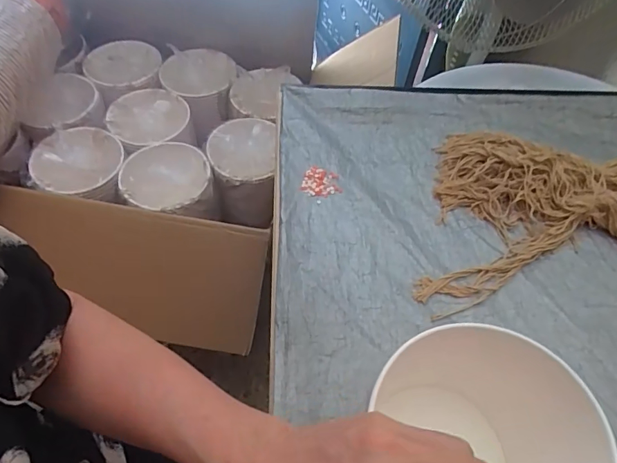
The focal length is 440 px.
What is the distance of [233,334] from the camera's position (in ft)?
2.750

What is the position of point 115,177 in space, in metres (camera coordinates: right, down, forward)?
(-0.344, -0.095, 0.786)

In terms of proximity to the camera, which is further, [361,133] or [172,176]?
[172,176]

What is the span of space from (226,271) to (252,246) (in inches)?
3.07

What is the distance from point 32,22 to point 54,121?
0.166 meters

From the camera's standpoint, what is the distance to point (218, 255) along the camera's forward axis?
787mm

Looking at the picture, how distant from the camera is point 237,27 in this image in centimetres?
109.5

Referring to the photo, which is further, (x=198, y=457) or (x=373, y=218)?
(x=373, y=218)

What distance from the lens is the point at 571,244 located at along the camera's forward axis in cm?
54.7

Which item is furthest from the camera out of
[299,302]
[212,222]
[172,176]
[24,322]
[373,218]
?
[172,176]

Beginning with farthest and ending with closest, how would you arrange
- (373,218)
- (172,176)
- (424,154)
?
(172,176)
(424,154)
(373,218)

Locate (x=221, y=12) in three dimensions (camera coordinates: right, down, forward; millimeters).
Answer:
(-203, -511, 1039)

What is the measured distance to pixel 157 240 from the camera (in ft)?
2.570

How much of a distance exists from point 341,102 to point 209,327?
1.590ft

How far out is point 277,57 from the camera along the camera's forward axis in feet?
3.962

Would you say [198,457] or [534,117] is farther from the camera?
[534,117]

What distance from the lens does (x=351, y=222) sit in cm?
55.0

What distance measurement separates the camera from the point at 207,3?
1.020 meters

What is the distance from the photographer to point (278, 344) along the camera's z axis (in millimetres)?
446

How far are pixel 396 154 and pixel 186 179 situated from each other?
0.413m

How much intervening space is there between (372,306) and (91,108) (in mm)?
704

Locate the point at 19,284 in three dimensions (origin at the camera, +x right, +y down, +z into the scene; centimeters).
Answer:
(-19.2, 3.5, 29.2)

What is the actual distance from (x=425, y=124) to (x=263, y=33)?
25.22 inches
